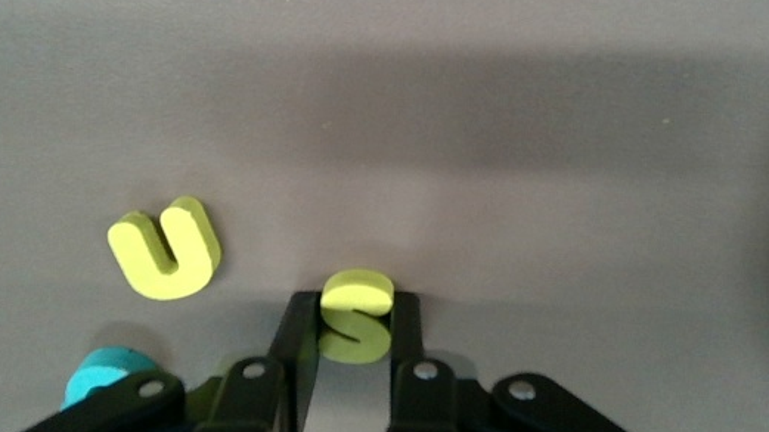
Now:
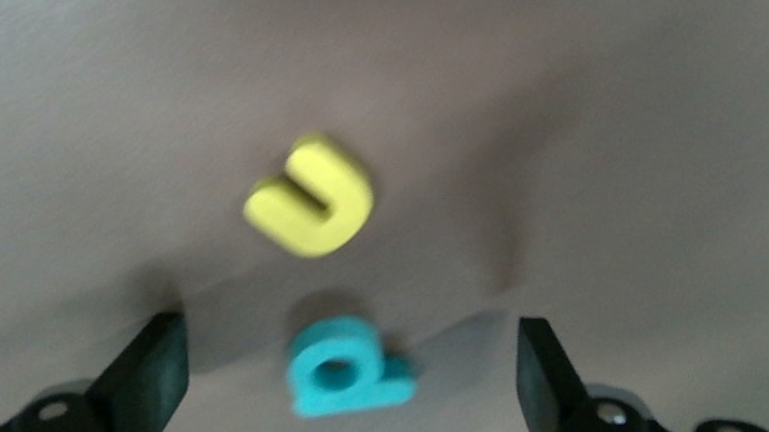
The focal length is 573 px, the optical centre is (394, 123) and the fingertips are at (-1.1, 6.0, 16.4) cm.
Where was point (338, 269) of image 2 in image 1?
[161, 314]
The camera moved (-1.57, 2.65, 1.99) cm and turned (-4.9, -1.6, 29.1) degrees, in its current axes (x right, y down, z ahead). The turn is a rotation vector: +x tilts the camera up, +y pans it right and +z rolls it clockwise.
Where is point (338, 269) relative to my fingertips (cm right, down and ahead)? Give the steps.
In image 1: (161, 314)
Lens distortion: small
Without the rotation = (161, 314) rotated by (4.9, 1.6, -29.1) degrees = (291, 342)
Disparity in y = 342 - 269 = 73 px
Pixels from centre = 342 - 123 = 219 px
Depth = (focal length · move down - pixels from centre · move ahead) / disparity = (573 · 2.65 - 219 · 1.99) / 73 = (1518.45 - 435.81) / 73 = 1082.64 / 73 = 14.8 cm
Right of the camera = (x - centre x) · depth / focal length = (338 - 394) · 14.8 / 573 = -1.4 cm
Down from the camera = (y - centre y) · depth / focal length = (269 - 123) · 14.8 / 573 = 3.8 cm
Offset = (right, down, depth) - fingertips = (-1.4, 3.8, 14.8) - (-1.1, 6.0, 16.4) = (-0.3, -2.2, -1.6) cm
Would closing now pinch that exact spot? no
